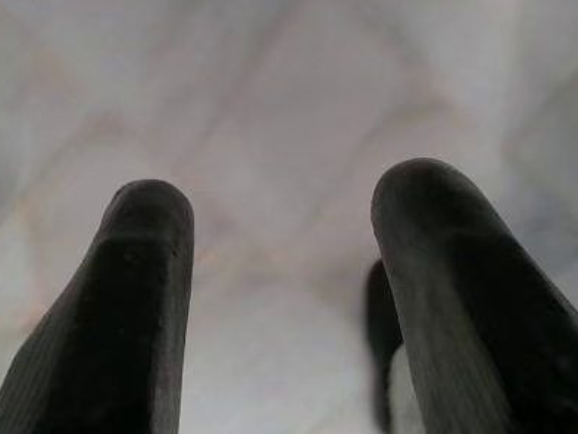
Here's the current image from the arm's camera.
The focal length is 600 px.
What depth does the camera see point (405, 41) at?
Close to 65.9 cm.
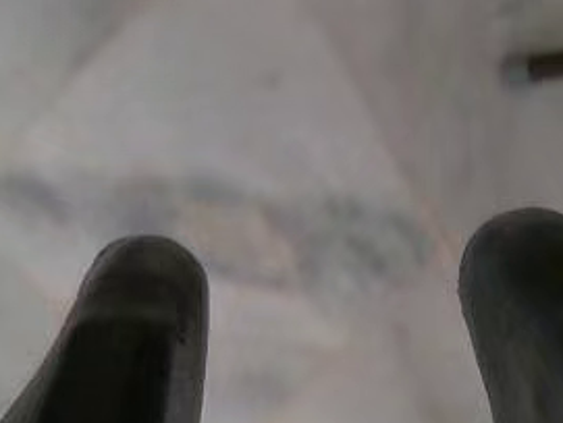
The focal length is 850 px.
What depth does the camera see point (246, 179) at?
Close to 71.6 cm.
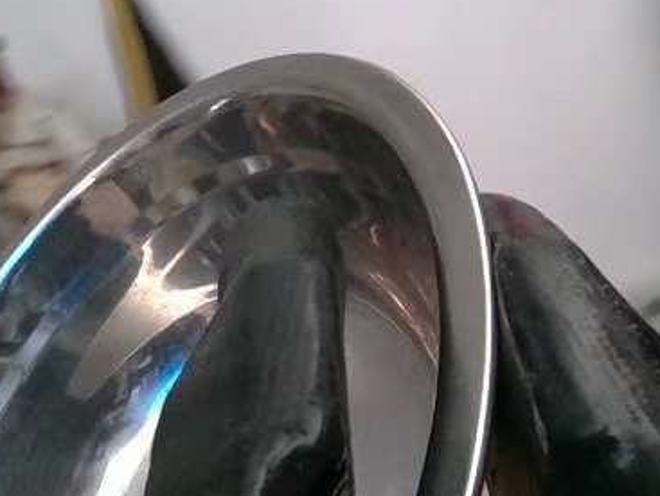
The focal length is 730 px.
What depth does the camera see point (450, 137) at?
Close to 8.9 cm.
